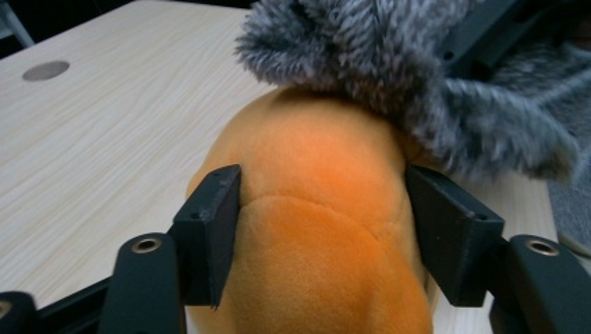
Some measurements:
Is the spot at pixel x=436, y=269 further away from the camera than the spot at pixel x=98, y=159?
no
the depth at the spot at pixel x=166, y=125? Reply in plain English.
It's about 27.8 cm away.
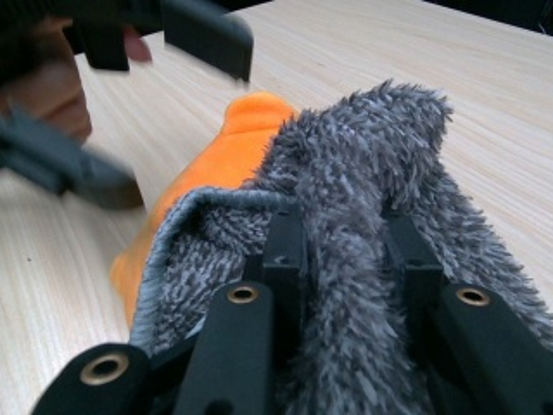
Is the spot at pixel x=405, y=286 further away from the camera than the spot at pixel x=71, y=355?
no
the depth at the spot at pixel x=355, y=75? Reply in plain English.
It's about 38.9 cm away.
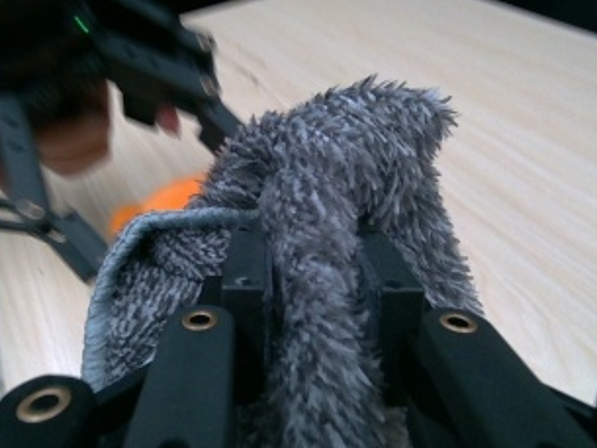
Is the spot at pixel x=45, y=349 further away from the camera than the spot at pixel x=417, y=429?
yes
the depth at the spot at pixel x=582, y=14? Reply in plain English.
It's about 143.5 cm away.
